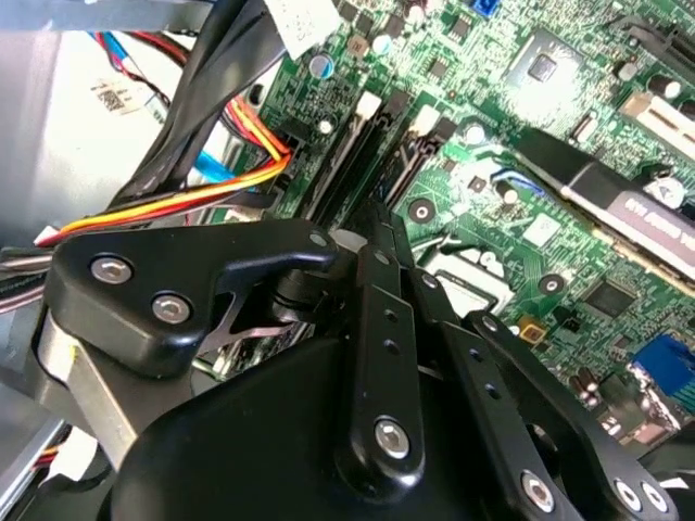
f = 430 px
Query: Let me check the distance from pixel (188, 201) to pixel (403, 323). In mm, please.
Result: approx 84 mm
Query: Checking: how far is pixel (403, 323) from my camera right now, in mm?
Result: Looks like 95 mm.
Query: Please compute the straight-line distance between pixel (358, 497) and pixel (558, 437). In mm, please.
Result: ~60 mm
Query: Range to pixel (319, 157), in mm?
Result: Estimated at 180 mm.
